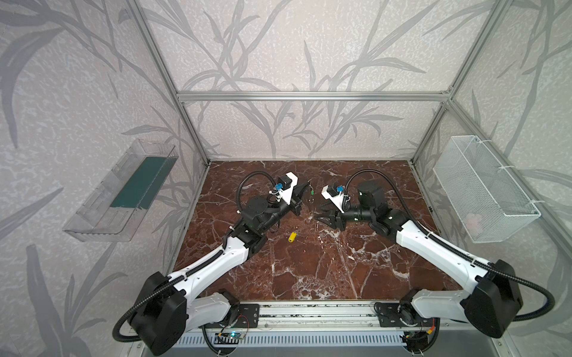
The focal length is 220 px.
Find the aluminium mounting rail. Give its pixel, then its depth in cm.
(291, 316), 76.9 cm
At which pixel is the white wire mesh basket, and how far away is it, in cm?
(486, 211), 78.2 cm
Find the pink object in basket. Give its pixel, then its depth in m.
(474, 224), 0.745 m
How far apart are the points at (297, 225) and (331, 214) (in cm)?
35.1
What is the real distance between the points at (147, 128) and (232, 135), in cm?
39.6
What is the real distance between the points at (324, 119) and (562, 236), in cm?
87.9
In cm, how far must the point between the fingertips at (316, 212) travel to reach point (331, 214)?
8.7
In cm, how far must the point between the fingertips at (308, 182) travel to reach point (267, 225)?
18.7
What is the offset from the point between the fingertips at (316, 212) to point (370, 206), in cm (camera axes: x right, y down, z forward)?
14.5, -3.8, -12.2
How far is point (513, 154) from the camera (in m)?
0.71
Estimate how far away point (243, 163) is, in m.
1.23
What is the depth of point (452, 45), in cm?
83.5
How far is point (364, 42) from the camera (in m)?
0.82
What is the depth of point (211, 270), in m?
0.48
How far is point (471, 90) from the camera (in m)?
0.88
